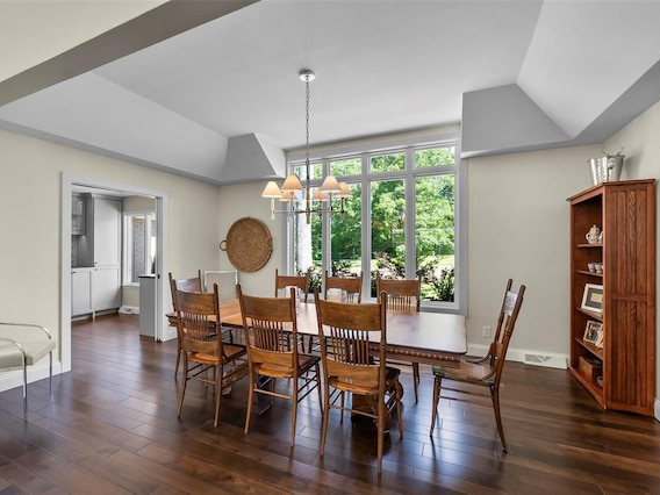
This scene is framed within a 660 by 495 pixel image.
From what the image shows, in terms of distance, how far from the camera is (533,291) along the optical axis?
402 centimetres

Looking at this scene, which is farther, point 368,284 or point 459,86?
point 368,284

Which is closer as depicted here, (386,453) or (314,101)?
(386,453)

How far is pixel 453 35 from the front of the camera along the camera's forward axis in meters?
2.65

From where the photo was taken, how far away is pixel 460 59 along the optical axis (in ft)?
9.84

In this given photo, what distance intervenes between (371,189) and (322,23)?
8.76 ft

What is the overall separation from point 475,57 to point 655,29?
118 centimetres

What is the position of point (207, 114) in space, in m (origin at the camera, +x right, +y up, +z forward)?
(-1.52, 1.64, 4.11)

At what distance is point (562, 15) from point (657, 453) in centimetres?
291

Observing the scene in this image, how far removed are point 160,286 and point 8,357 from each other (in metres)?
2.31

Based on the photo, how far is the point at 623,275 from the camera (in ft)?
9.51

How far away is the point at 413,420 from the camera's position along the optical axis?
267cm

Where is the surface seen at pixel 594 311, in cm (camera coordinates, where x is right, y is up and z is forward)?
(250, -61, 334)

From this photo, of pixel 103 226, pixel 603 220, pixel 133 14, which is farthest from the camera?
pixel 103 226

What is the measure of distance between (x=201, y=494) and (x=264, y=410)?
97 centimetres

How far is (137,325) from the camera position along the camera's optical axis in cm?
572

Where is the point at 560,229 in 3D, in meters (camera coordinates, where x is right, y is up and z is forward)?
(2.56, 0.20, 3.91)

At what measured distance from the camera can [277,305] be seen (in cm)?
221

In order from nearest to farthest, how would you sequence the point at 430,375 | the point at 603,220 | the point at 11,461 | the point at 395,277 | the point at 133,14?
the point at 133,14, the point at 11,461, the point at 603,220, the point at 430,375, the point at 395,277

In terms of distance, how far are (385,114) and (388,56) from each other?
119 centimetres

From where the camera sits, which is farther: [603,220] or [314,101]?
[314,101]

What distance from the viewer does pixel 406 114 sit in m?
4.09

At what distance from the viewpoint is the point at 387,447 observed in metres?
2.28
